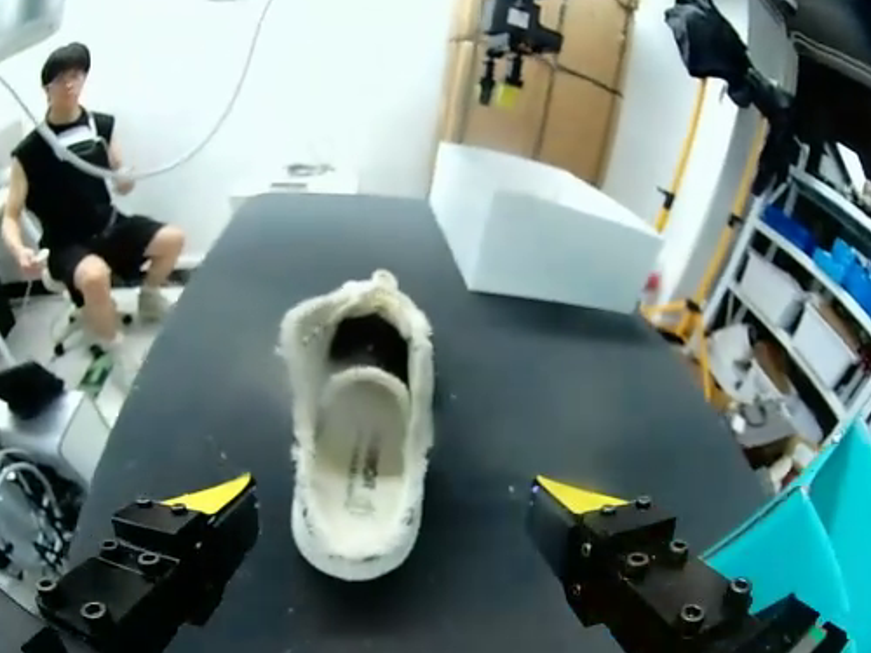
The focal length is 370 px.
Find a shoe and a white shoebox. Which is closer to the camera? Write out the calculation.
Shoe: at (357, 441), depth ≈ 23.6 cm
White shoebox: at (554, 237), depth ≈ 42.4 cm
Comparison: 23.6 < 42.4
Answer: shoe
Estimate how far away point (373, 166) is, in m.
1.45
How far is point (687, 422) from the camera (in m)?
0.33
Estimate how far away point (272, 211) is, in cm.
62.1
